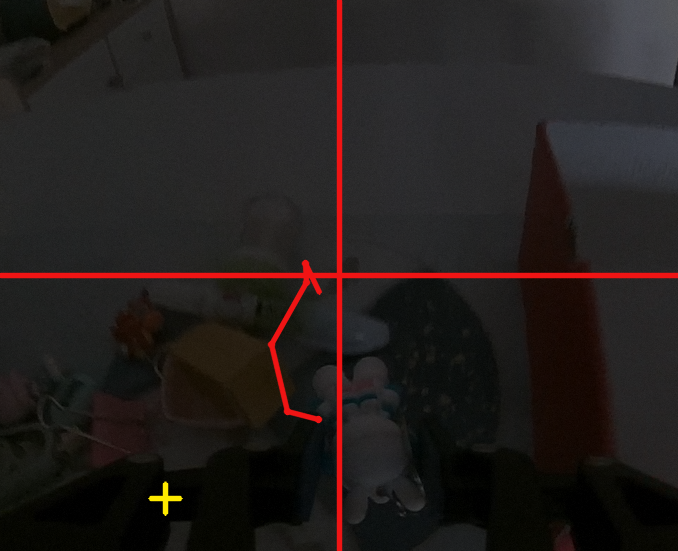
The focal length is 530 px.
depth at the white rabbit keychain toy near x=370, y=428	12.5cm
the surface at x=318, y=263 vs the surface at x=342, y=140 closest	the surface at x=318, y=263
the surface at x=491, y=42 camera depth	113.3cm
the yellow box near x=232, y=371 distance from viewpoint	24.6cm
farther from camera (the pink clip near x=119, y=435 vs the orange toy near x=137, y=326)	the orange toy
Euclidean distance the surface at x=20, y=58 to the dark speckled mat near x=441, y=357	86.9cm
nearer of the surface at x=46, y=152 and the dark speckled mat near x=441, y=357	the dark speckled mat near x=441, y=357
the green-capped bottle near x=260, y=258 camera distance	32.3cm
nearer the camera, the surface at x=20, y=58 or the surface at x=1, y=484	the surface at x=1, y=484
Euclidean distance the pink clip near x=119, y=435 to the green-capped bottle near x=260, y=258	13.6cm
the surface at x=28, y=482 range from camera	25.8cm
